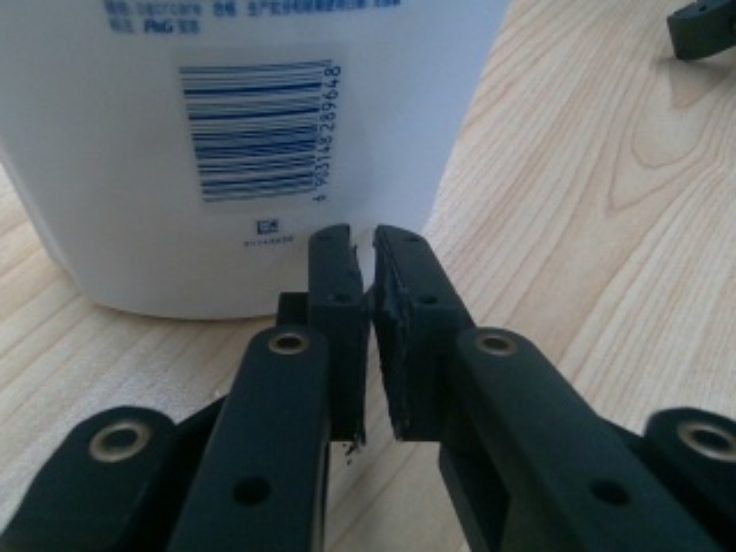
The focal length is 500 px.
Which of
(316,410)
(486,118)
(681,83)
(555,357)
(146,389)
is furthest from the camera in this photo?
(681,83)

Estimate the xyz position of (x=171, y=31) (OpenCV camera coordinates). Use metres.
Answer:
(-0.028, -0.035, 0.068)

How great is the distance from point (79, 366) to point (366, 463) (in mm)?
75

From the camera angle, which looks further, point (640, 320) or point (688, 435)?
point (640, 320)

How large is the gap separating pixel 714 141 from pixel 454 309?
0.177 m

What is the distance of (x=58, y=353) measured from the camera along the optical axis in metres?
0.119

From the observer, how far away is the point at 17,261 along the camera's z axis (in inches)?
5.08

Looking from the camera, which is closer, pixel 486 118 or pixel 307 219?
pixel 307 219

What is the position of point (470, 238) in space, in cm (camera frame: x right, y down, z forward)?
(3.1, -1.2, 15.8)

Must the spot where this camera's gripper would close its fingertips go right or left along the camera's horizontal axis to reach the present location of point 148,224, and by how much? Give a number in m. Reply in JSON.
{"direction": "left", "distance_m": 0.046}

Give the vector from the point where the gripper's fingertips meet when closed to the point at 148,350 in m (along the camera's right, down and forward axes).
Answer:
(-0.058, 0.017, 0.011)

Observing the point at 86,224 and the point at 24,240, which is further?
the point at 24,240

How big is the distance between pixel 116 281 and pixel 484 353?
86 mm

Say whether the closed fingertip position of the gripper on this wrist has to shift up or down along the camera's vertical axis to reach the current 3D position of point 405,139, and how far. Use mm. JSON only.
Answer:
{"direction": "up", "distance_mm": 30}

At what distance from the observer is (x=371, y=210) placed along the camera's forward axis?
0.101 m

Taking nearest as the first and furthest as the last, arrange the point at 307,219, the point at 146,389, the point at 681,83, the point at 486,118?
the point at 307,219 < the point at 146,389 < the point at 486,118 < the point at 681,83

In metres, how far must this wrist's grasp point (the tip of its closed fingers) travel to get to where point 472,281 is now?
0.048

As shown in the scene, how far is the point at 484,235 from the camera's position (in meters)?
0.160

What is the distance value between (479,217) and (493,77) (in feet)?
0.238

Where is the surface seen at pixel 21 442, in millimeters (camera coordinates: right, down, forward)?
(-79, 38, 108)

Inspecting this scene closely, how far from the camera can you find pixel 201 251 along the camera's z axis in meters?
0.106

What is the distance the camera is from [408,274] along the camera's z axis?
0.090m

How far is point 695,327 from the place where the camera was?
15.4 centimetres

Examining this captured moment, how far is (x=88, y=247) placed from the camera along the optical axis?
104 millimetres

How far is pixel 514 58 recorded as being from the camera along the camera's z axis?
21.0cm

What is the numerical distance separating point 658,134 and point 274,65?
17.5 cm

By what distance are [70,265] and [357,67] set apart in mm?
81
